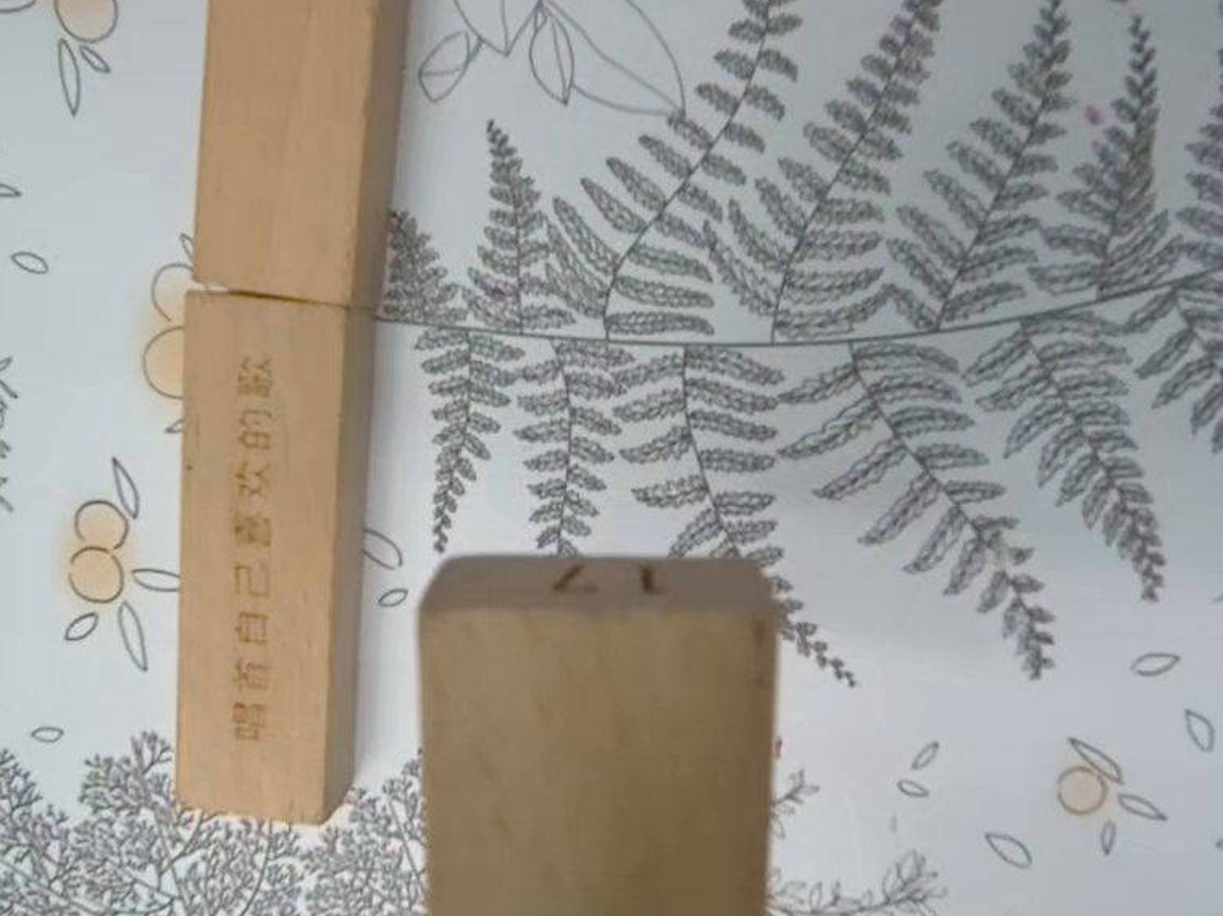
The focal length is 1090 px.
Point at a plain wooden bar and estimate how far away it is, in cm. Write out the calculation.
Position in the image: (278, 362)
Opposite edges: (256, 818), (281, 301)
Size in the image = √((281 - 256)² + (818 - 301)²) = 518 px
Real size ≈ 7.6 cm
Distance from the camera = focal length × real size / size in the image = 1090 × 7.6 / 518 = 16.0 cm
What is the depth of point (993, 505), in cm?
16.7
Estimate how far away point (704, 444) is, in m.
0.170
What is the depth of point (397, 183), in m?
0.168
